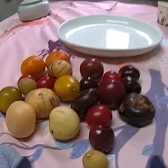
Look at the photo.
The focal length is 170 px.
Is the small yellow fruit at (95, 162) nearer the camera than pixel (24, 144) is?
Yes.

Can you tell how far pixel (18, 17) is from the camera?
28 in.

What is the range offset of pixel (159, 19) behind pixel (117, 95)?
10 in.

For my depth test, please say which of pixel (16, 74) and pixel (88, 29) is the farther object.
Pixel (88, 29).

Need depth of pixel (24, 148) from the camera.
7 in.

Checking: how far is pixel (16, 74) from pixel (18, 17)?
20 in.

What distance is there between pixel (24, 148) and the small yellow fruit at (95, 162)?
4 in.

